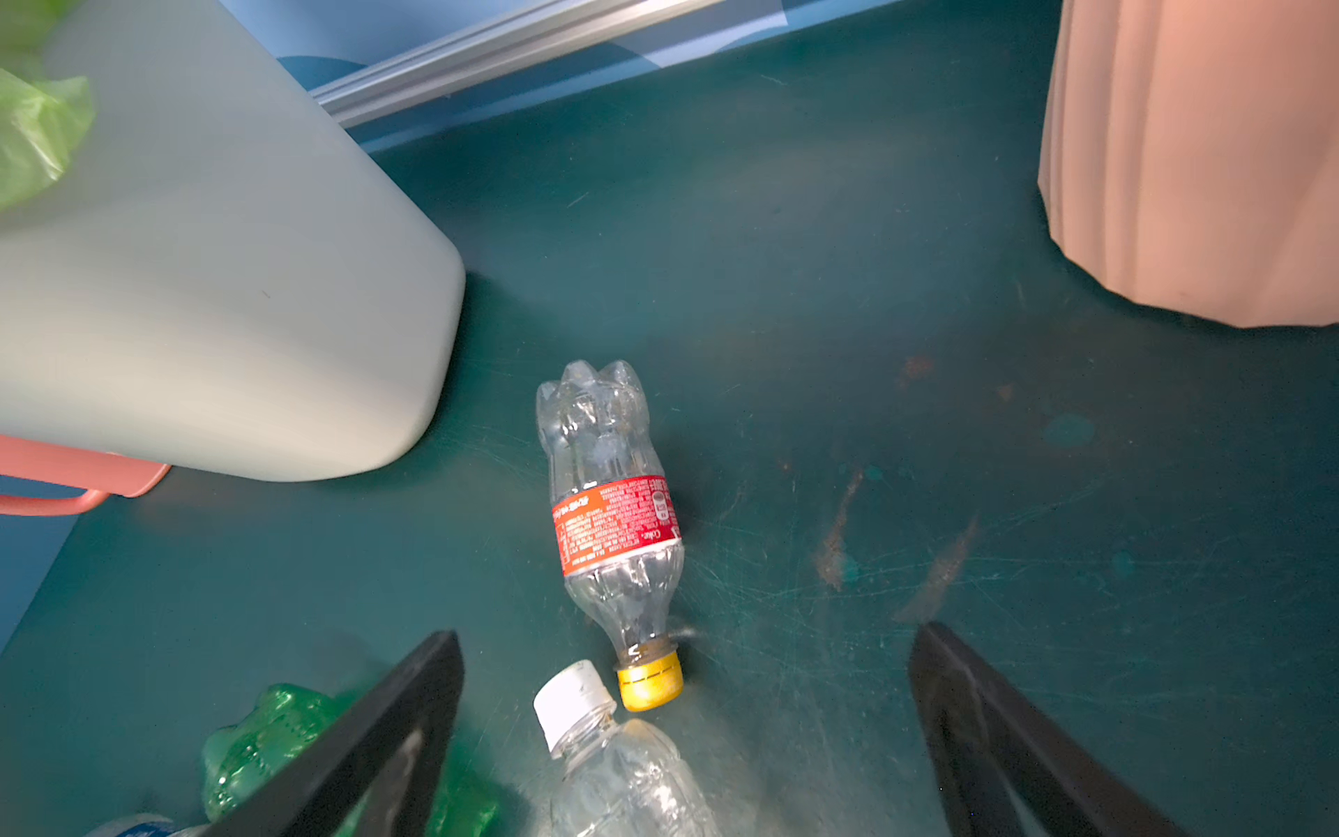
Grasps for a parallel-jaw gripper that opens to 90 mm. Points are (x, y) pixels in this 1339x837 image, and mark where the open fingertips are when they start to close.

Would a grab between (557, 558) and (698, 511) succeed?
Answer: Yes

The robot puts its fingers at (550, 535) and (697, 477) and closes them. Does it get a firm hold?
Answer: Yes

